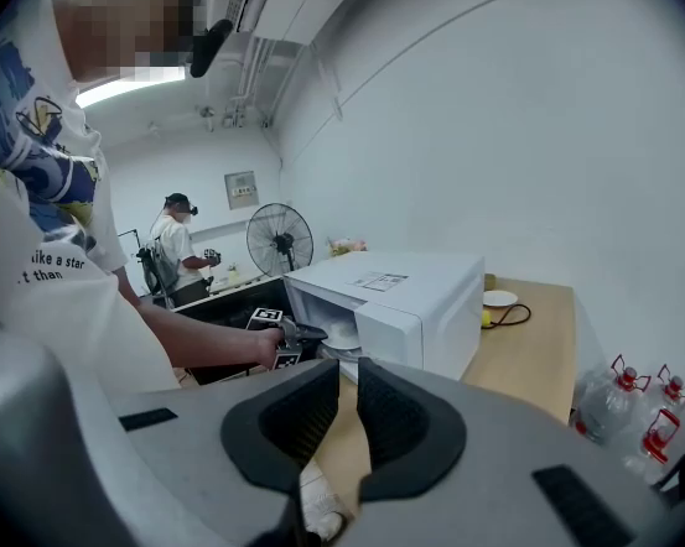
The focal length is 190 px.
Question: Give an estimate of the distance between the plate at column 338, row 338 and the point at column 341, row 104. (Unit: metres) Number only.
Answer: 1.681

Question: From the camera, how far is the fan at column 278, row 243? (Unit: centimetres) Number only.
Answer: 164.6

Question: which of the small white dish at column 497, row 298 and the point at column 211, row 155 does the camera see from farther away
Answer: point at column 211, row 155

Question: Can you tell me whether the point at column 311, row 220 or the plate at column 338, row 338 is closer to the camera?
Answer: plate at column 338, row 338

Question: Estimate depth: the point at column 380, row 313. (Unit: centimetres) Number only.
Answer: 21.0

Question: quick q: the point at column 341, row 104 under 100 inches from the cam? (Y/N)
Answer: Y

